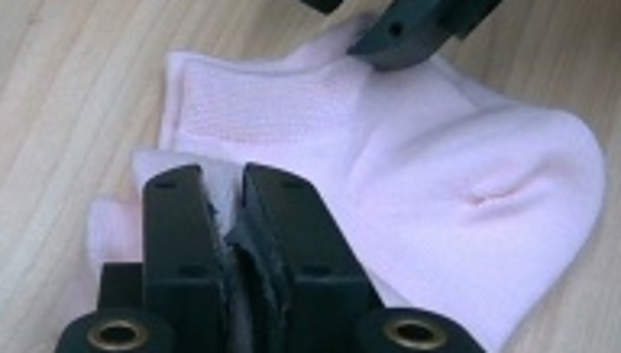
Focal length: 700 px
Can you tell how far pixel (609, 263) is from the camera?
Approximately 17.7 cm.
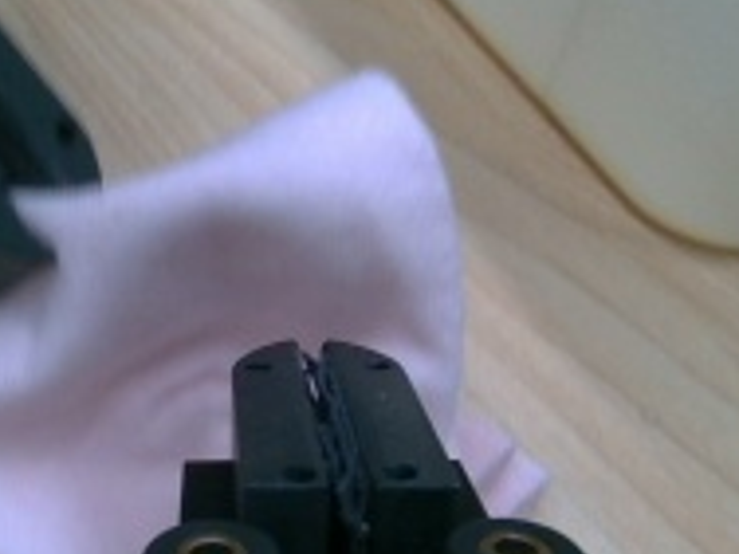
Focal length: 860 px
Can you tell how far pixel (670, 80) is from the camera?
Approximately 17.9 cm.
